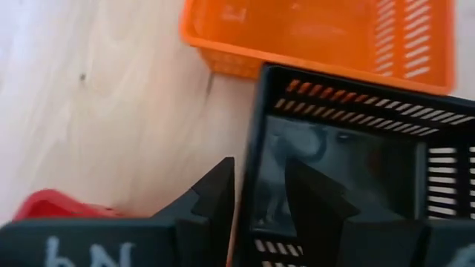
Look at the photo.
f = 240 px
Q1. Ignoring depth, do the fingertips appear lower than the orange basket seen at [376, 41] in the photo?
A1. yes

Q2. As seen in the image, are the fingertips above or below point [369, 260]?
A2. above

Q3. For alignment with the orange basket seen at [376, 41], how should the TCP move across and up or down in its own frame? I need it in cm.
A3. right by 10.0, then up by 5.8

